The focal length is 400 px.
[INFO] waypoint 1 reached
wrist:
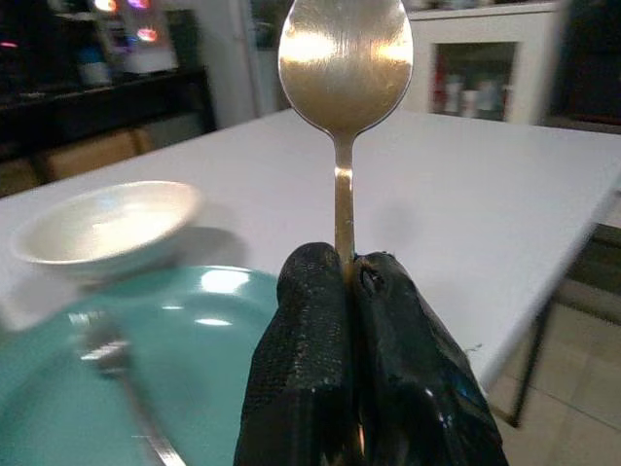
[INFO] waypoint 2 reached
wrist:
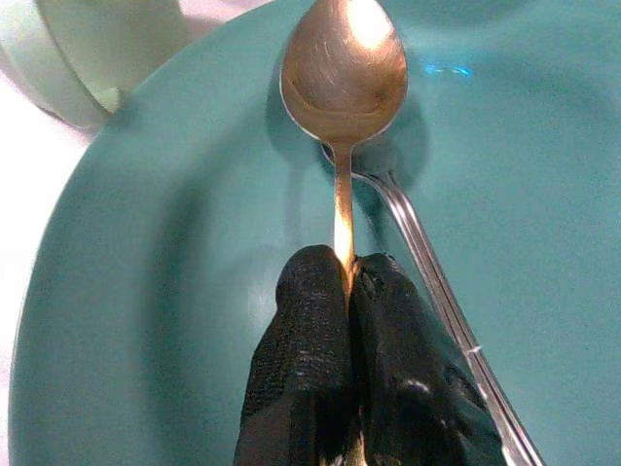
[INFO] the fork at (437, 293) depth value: 11.2 centimetres
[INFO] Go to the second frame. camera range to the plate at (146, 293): 10.6 centimetres
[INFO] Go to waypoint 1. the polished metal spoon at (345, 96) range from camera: 11.8 centimetres
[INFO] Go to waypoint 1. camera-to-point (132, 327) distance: 29.1 centimetres
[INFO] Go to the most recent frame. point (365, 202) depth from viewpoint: 12.5 centimetres
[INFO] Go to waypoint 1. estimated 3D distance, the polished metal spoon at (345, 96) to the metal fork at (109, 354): 24.3 centimetres
